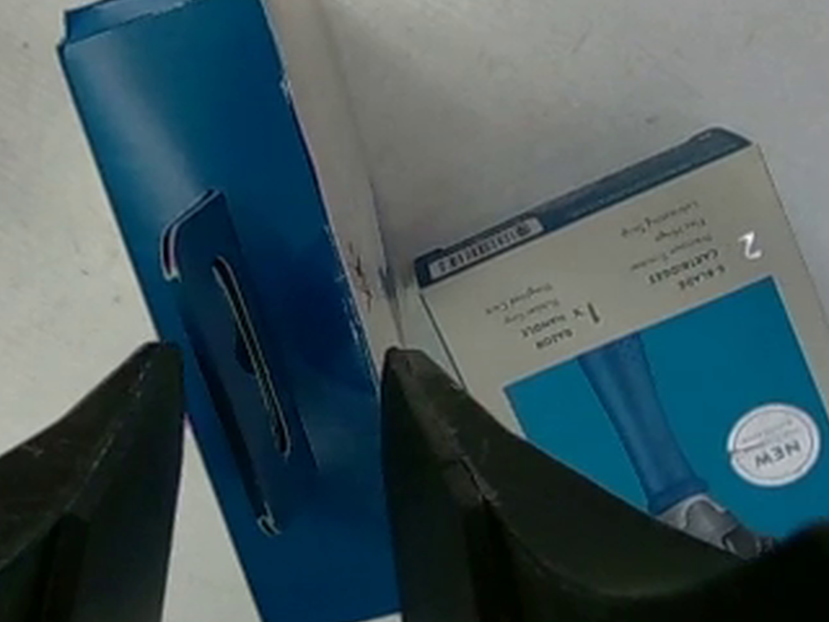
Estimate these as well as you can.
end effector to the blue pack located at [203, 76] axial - 3.7 centimeters
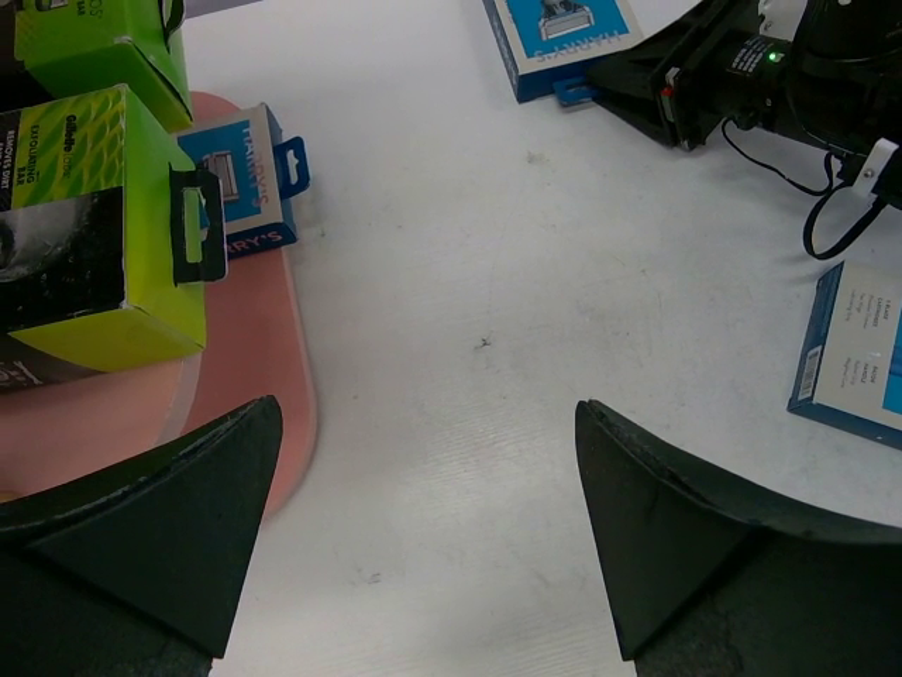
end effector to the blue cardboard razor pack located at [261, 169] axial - 28.7 centimeters
